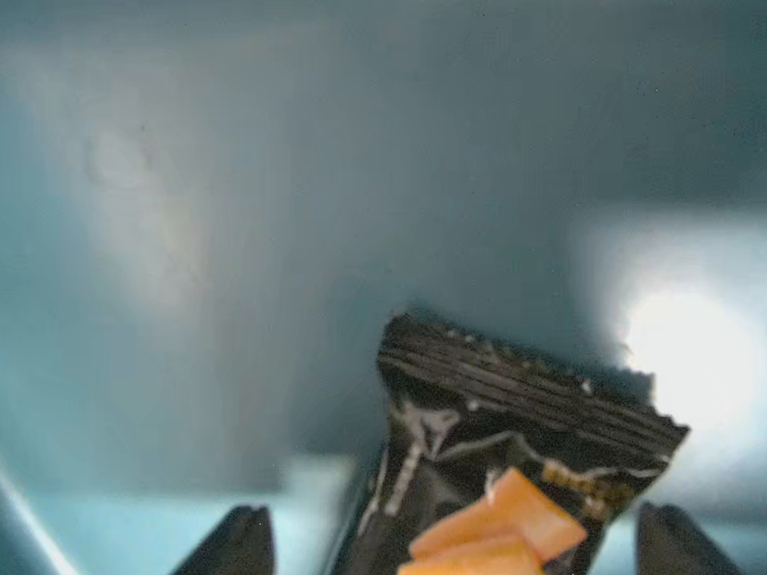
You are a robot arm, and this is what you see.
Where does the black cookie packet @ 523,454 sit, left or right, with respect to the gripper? right
